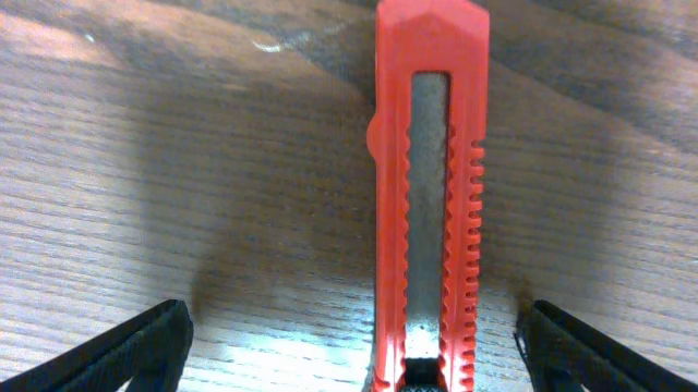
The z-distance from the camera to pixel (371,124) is 8.3 centimeters.
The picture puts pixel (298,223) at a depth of 9.6 centimeters.
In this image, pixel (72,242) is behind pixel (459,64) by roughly 2.0 centimeters.
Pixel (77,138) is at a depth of 9.3 centimeters.
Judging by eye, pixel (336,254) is 9.7 centimeters from the camera.
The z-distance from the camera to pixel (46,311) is 10.4 centimeters.
